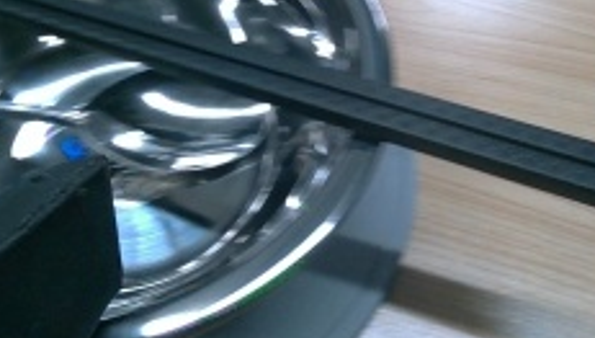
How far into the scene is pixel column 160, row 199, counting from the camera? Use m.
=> Its depth is about 0.157 meters.
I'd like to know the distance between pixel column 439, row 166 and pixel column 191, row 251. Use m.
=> Close to 0.077 meters.
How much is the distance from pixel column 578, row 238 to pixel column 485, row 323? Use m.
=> Somewhere around 0.040 meters.
